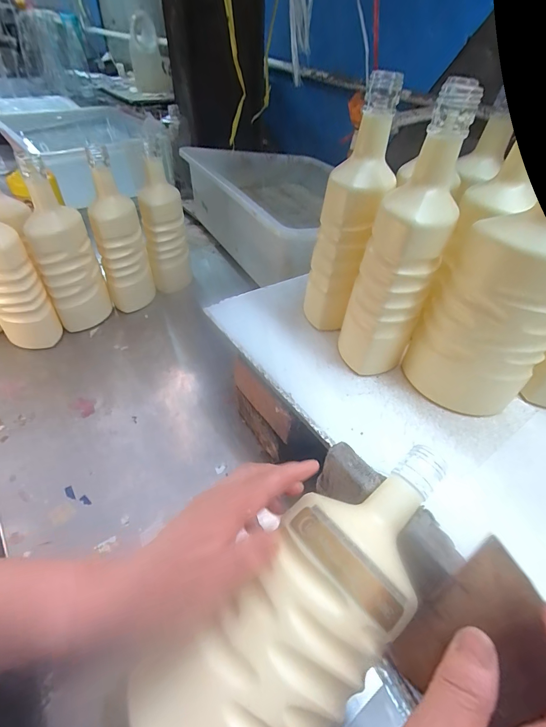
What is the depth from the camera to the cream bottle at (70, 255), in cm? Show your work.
Opposite edges: (26, 155), (89, 329)
Actual size across the line of sight ~ 29.5 cm
Apparent size = sqrt((89 - 26)**2 + (329 - 155)**2) = 185 px
Focal length ~ 350 px
Depth = focal length * actual size / apparent size = 350 * 29.5 / 185 = 55.8 cm
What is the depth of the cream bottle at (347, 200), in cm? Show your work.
Opposite edges: (403, 76), (308, 320)
Actual size across the line of sight ~ 29.6 cm
Apparent size = sqrt((403 - 308)**2 + (320 - 76)**2) = 262 px
Depth = focal length * actual size / apparent size = 350 * 29.6 / 262 = 39.5 cm
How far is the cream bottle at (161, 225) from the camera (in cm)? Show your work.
Opposite edges: (148, 137), (177, 291)
Actual size across the line of sight ~ 28.7 cm
Apparent size = sqrt((177 - 148)**2 + (291 - 137)**2) = 157 px
Depth = focal length * actual size / apparent size = 350 * 28.7 / 157 = 64.0 cm
